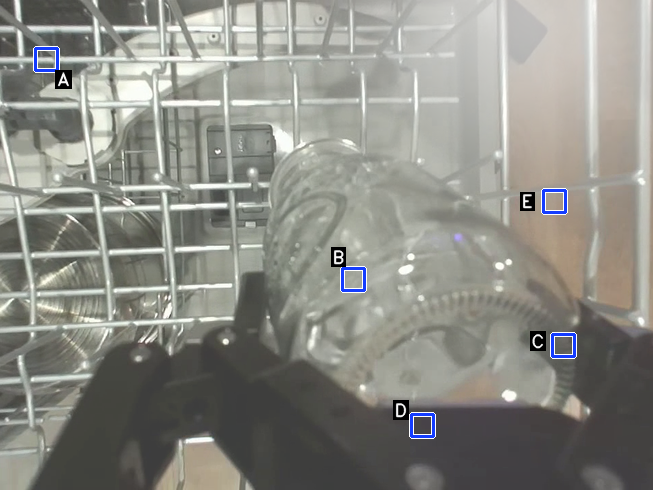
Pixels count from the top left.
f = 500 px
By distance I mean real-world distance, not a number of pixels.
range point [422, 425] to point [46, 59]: 12.6 inches
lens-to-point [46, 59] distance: 11.9 inches
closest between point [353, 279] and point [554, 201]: Point [353, 279]
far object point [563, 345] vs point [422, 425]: Point [563, 345]
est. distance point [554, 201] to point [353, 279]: 36.8 inches
